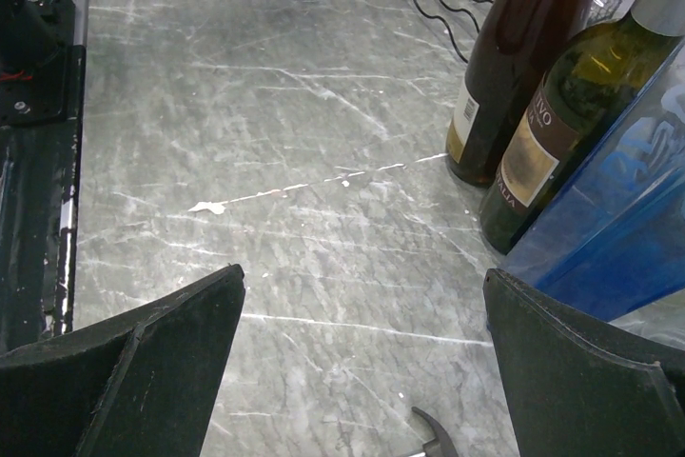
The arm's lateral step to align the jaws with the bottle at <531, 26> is 0.106 m right.
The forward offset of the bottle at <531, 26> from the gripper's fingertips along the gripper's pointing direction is 0.192 m.
